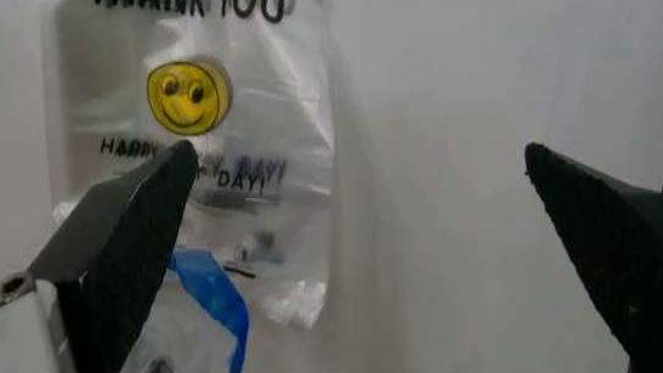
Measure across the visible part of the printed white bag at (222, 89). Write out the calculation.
Real span ≈ 29.9 cm
Edge pixels: (45, 96), (327, 86)
Span in the image = √((327 − 45)² + (96 − 86)²) = 282 px
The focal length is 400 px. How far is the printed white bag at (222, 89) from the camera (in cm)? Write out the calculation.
Distance from the camera = focal length × real span / span in the image = 400 × 29.9 / 282 = 42.4 cm
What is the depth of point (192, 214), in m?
0.436
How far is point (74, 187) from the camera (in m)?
0.458
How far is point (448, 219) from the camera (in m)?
0.434
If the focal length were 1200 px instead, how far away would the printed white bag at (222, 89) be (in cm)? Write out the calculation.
Distance from the camera = focal length × real span / span in the image = 1200 × 29.9 / 282 = 127.2 cm
